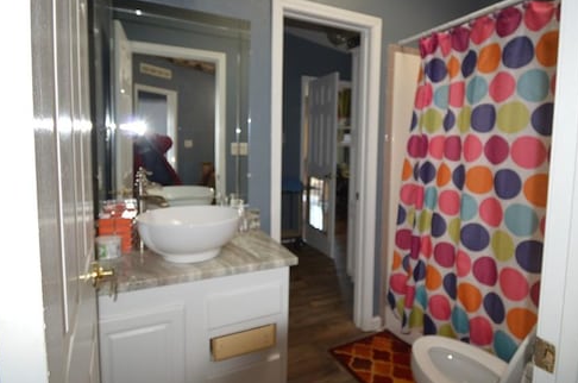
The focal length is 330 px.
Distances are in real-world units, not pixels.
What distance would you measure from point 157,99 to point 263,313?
118 centimetres

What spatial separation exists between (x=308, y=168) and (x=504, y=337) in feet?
9.45

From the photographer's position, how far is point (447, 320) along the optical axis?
6.18ft

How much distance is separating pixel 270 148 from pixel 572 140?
5.06ft

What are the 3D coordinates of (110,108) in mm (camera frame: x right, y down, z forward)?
(-847, -401, 1621)

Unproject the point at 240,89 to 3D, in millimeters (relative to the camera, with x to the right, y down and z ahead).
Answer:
(-265, -577, 1833)

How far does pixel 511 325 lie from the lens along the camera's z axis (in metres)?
1.57

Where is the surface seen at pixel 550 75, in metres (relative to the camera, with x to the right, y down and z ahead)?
(1.19, -0.53, 1.35)

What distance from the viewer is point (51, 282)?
17.4 inches

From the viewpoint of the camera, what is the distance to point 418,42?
217cm

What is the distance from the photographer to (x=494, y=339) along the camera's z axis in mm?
1661

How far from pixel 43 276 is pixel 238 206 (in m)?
1.44

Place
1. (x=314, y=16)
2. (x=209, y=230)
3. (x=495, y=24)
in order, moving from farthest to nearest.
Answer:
(x=314, y=16) > (x=495, y=24) > (x=209, y=230)

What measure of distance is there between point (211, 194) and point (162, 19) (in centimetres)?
93

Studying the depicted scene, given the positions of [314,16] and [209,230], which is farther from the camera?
[314,16]

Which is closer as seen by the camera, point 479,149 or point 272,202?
point 479,149

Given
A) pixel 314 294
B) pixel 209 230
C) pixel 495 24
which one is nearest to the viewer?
pixel 209 230

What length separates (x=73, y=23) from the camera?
708 millimetres

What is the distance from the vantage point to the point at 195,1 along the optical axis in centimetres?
166

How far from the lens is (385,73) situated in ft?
6.97

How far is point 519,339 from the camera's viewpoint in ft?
5.08

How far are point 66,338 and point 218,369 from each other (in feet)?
3.10
